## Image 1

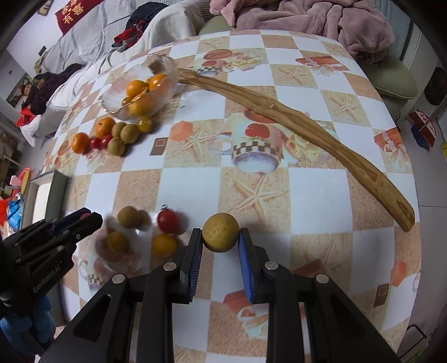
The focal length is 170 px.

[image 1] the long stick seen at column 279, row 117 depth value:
6.5 inches
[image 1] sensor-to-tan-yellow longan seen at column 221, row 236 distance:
4.1 inches
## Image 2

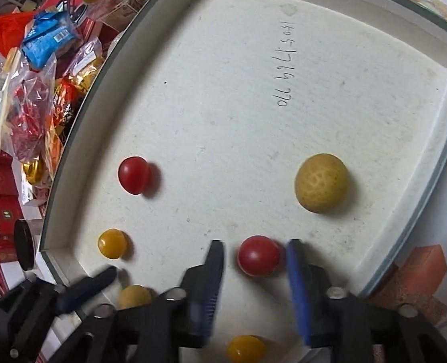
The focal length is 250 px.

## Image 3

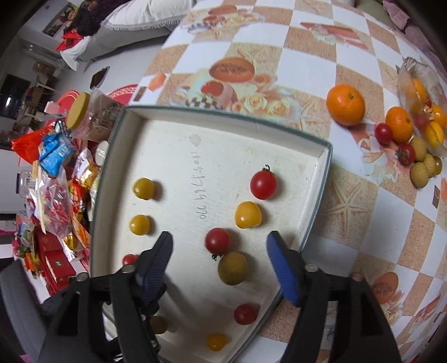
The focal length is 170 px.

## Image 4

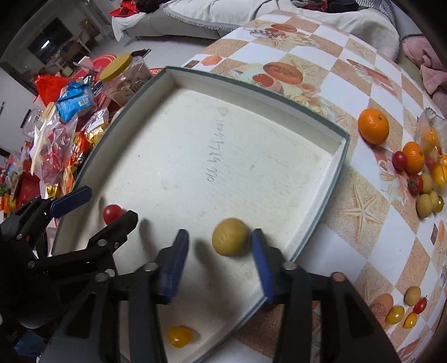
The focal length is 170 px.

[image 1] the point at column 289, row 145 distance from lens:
6.4 inches
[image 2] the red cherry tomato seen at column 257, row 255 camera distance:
4.5 inches
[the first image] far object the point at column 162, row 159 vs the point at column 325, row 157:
the point at column 162, row 159
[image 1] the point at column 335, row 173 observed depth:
5.7 inches
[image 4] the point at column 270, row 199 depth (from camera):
5.2 inches
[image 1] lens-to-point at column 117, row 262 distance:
6.2 inches
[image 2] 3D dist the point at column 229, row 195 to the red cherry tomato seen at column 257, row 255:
1.5 inches
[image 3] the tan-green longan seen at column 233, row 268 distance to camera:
4.8 inches
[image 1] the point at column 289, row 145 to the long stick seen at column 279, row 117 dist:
1.3 inches
